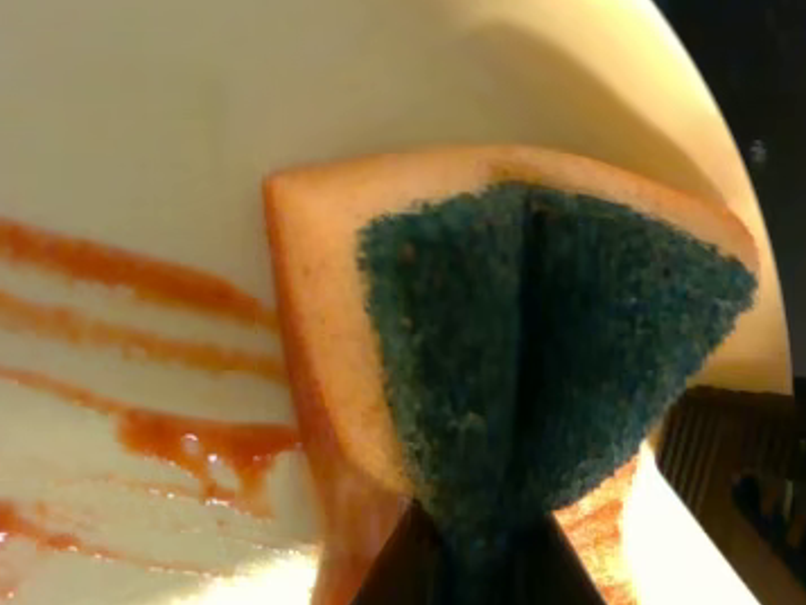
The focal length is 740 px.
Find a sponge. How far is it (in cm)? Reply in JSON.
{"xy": [518, 285], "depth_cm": 8.1}
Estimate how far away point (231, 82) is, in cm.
7.9
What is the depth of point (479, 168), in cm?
8.6
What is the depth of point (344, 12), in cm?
8.0
